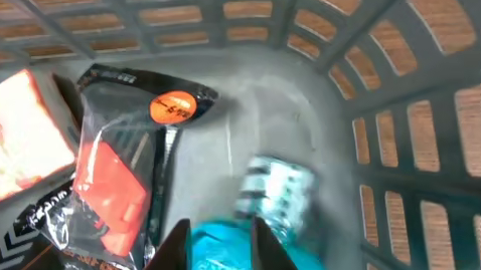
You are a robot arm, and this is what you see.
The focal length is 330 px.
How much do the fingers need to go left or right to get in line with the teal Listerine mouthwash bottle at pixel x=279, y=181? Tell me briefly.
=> 29 millimetres right, roughly.
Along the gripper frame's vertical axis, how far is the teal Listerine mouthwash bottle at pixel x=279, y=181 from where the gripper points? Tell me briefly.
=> It's 27 millimetres down in the gripper's frame.
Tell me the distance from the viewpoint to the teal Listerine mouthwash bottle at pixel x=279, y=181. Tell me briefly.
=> About 163 millimetres.
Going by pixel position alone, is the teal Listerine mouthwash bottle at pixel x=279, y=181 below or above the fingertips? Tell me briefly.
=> The teal Listerine mouthwash bottle at pixel x=279, y=181 appears above the fingertips in the image.
